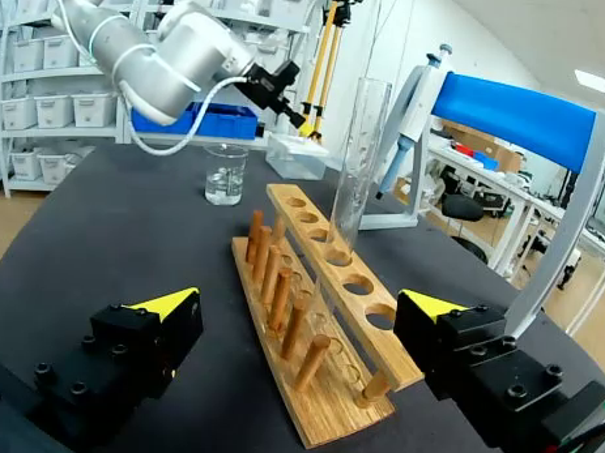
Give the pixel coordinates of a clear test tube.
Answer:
(359, 153)

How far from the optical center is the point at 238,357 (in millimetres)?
199

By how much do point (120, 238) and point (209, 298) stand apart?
14.8cm

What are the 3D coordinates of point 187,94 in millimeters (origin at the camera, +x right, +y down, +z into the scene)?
(-173, -193, 351)

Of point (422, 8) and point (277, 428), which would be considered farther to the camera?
point (422, 8)

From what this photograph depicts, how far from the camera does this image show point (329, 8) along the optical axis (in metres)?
1.371

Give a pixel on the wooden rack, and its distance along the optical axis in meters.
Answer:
(315,310), 0.229 meters

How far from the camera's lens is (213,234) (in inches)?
13.54

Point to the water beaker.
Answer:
[225, 172]

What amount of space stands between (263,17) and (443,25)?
2411 mm

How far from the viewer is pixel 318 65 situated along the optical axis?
1544 millimetres

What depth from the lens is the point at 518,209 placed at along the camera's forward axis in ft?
4.394

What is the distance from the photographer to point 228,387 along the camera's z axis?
0.567ft

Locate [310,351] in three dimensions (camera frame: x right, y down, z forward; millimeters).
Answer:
(5, 73, 148)

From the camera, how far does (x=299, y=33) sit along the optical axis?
163.8 cm

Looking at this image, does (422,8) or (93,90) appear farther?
(422,8)

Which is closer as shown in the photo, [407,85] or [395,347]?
[395,347]

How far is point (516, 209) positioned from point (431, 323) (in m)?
1.823

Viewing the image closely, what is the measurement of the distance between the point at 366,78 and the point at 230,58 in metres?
0.383

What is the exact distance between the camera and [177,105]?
0.354 metres
